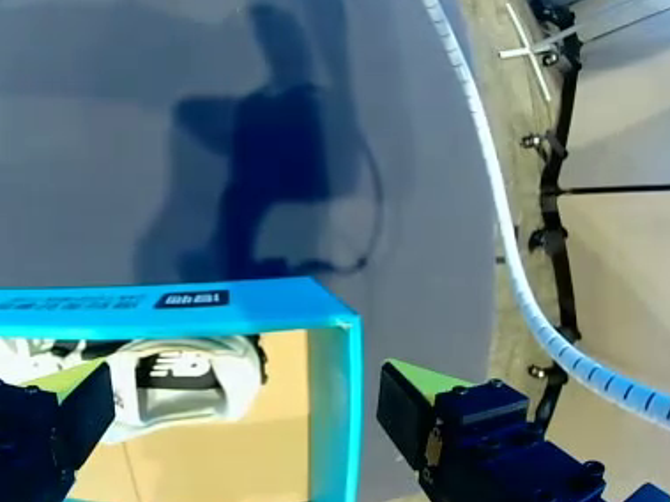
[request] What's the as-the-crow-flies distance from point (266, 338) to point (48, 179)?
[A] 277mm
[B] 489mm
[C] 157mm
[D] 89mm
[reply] A
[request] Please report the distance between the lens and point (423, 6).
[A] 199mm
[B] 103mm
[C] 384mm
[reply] C
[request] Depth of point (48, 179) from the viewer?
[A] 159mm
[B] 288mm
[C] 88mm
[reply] B
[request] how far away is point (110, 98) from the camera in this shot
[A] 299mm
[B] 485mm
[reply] A
